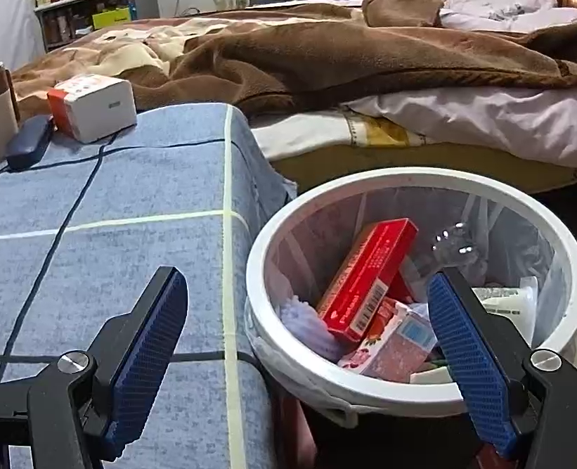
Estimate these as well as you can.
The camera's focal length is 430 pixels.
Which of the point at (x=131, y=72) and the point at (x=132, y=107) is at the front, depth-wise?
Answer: The point at (x=132, y=107)
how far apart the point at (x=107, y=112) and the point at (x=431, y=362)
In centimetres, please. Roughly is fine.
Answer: 49 cm
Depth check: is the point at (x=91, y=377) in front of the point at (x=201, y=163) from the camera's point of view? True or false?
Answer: True
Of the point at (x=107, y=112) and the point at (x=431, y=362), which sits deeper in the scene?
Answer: The point at (x=107, y=112)
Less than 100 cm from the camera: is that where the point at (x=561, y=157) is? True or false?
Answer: True
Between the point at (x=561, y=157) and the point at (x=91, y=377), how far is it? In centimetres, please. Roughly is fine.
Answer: 81 cm
